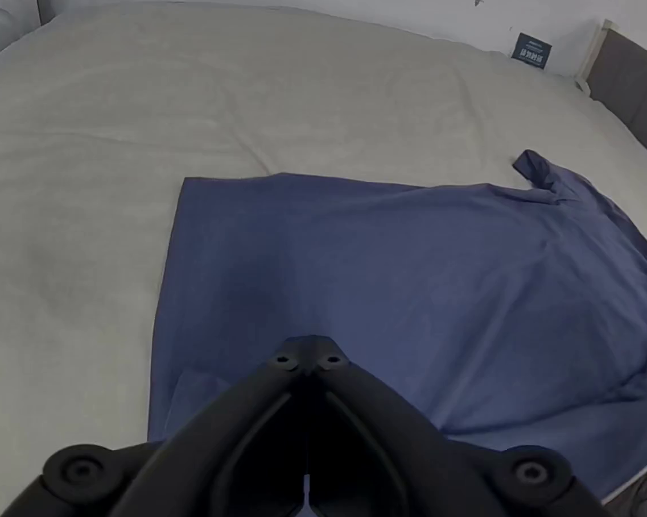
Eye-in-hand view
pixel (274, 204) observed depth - 292 mm
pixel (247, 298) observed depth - 240 mm
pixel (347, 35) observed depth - 659 mm
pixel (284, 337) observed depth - 229 mm
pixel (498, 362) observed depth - 247 mm
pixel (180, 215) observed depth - 267 mm
